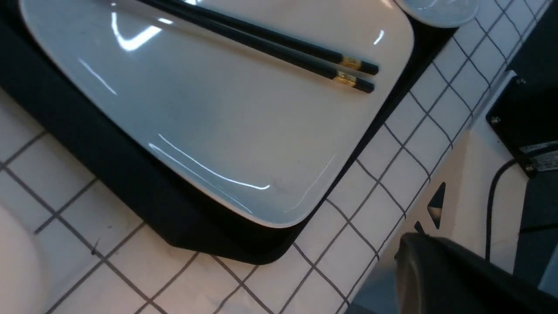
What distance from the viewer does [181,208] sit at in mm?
242

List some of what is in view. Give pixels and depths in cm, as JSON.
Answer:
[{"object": "chopsticks", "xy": [270, 41], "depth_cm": 30.9}, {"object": "tray", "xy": [109, 165], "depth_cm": 23.0}, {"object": "plate", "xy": [218, 109], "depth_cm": 28.4}]

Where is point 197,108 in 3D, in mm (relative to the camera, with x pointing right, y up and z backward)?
(-59, 38, -277)

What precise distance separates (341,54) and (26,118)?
0.231 meters

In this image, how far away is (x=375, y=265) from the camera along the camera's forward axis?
13.06 inches

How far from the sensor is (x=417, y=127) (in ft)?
1.228

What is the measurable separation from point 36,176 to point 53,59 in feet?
0.226

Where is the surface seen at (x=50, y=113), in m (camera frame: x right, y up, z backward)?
(-0.128, 0.027, -0.221)

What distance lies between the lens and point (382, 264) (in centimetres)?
33.5

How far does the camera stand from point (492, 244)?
0.448 m

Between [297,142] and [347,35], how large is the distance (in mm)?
109

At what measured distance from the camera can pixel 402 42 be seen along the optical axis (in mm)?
351

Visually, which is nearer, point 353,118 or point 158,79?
point 158,79

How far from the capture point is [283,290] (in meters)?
0.292

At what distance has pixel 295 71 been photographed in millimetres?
315

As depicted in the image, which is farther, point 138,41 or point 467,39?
point 467,39

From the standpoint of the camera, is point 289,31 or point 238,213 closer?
point 238,213

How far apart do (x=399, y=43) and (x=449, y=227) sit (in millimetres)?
213
